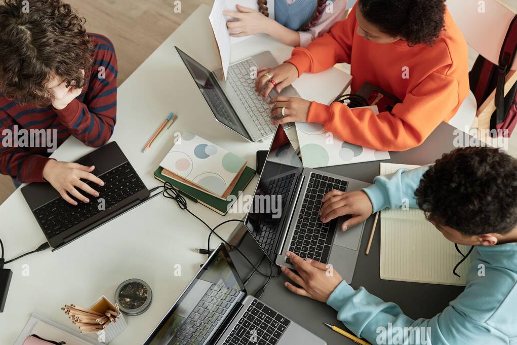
| the black laptop @ (97, 208) longest visible dimension (centimeters) | 25 |
| the beige notepad @ (415, 246) distance from lens (centimeters) | 144 |
